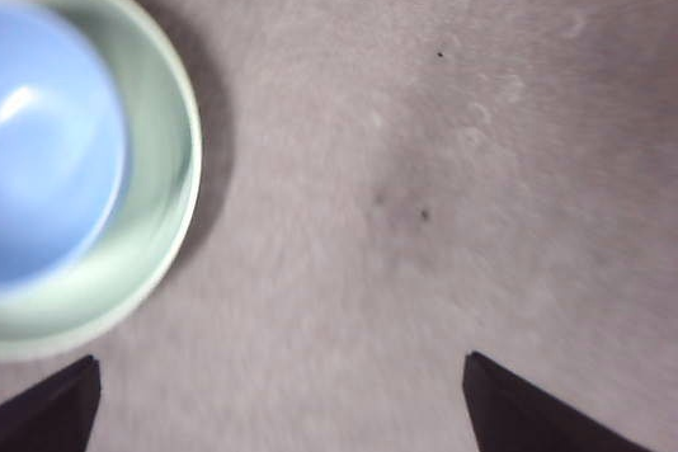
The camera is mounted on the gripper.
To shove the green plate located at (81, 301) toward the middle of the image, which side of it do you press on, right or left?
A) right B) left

B)

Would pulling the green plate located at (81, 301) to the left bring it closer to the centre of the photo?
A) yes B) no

B)

